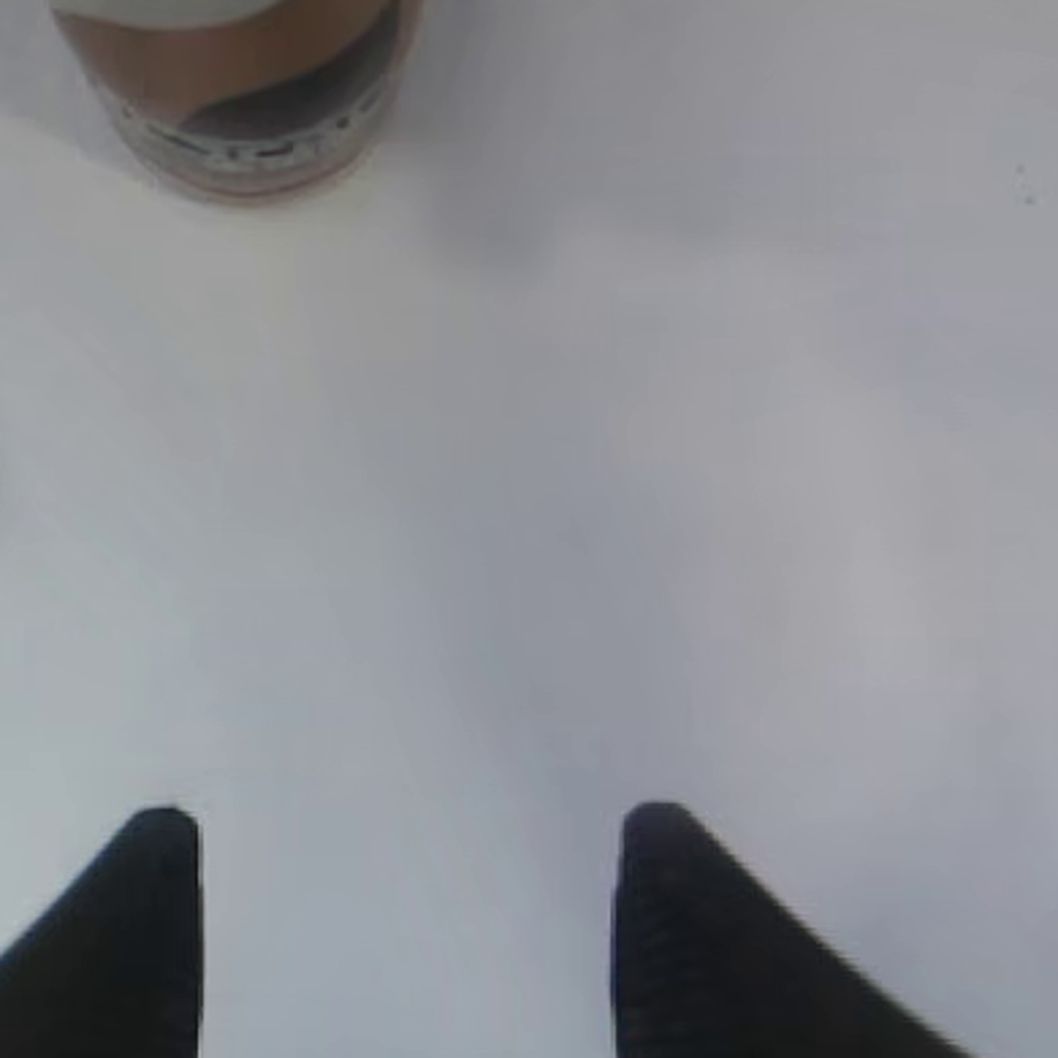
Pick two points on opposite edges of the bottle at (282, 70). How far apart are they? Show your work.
Real span ≈ 4.8 cm
Edges: (85, 70), (397, 70)
Span in pixels = 397 − 85 = 312 px
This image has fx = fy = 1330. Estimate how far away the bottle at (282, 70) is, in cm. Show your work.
Distance = focal length × real span ÷ span in pixels = 1330 × 4.8 ÷ 312 = 20.5 cm
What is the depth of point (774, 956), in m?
0.09
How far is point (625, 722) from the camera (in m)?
0.29
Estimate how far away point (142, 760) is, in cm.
28.4
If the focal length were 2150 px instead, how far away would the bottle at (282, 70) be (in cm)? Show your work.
Distance = focal length × real span ÷ span in pixels = 2150 × 4.8 ÷ 312 = 33.1 cm
